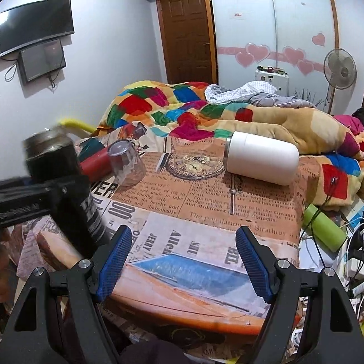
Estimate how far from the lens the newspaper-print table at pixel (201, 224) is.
281 millimetres
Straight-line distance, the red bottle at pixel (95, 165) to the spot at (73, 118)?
1291 millimetres
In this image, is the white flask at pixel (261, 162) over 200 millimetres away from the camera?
Yes
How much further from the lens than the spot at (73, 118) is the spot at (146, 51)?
752 millimetres
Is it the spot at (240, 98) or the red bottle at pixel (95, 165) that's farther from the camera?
The spot at (240, 98)
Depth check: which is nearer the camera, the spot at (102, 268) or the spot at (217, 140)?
The spot at (102, 268)
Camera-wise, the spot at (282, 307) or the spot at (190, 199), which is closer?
The spot at (282, 307)
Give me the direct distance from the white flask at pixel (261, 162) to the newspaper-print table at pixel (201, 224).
150 millimetres
